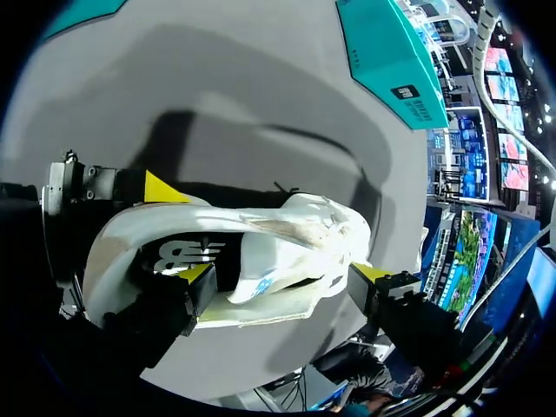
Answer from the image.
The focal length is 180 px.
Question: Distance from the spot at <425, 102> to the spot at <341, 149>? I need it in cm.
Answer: 27.5 cm.

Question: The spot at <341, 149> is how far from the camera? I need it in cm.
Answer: 26.4 cm.

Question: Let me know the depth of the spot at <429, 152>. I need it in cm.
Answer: 365.8 cm.

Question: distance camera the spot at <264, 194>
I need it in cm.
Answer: 20.0 cm.

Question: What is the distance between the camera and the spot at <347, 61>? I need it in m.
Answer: 0.264 m.

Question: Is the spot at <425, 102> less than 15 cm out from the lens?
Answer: Nope.

